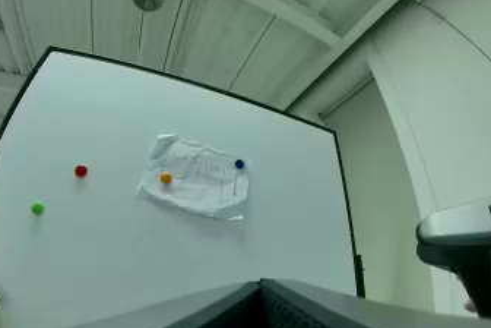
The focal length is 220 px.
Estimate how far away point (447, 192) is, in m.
0.95
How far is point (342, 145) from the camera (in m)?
1.88
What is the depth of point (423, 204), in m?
1.05
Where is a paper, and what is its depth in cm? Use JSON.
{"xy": [195, 179], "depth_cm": 61.3}
